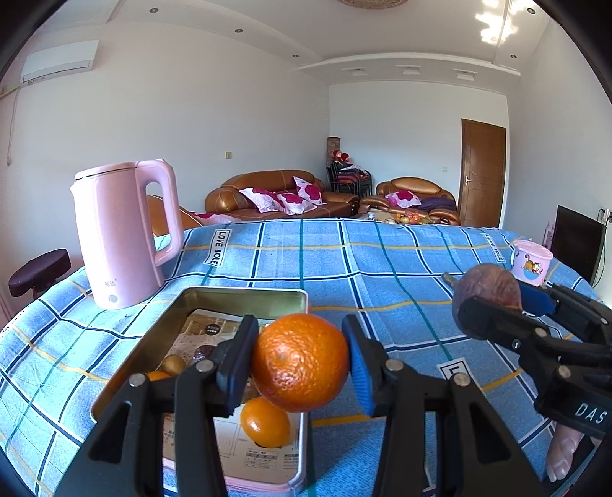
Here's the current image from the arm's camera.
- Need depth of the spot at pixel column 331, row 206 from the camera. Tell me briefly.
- Approximately 10.0 ft.
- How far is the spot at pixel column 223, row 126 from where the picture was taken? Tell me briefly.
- The camera is 7.7 ft from the spot at pixel column 223, row 126.
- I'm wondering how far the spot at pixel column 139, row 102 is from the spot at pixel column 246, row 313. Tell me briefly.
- It comes to 8.0 ft.
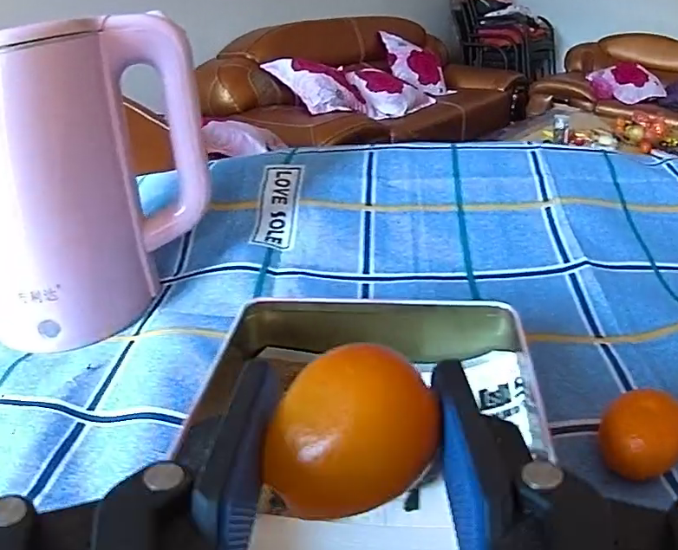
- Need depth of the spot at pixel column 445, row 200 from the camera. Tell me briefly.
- Approximately 1.5 ft.
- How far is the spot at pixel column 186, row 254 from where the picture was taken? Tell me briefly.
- The camera is 1.4 ft from the spot at pixel column 186, row 254.
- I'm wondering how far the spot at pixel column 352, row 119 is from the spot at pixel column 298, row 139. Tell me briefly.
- It comes to 1.0 ft.
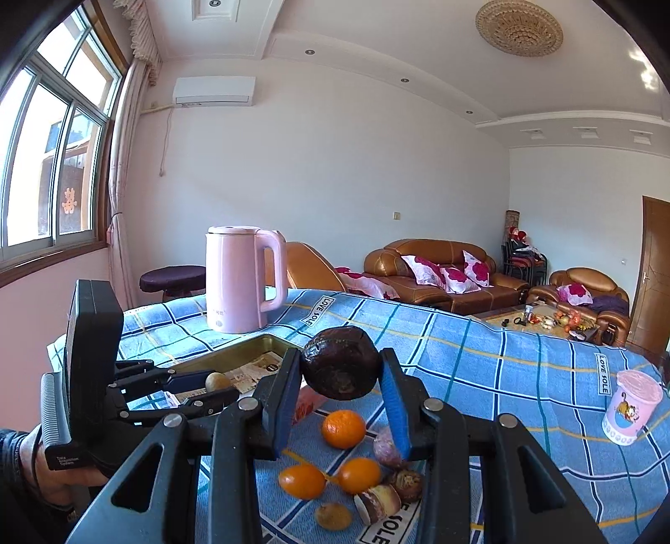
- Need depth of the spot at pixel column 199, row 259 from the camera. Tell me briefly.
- Approximately 7.0 ft.
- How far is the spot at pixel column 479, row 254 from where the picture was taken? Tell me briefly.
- The camera is 10.2 ft from the spot at pixel column 479, row 254.
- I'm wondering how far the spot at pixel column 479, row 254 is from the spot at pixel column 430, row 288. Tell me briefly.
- It comes to 4.9 ft.
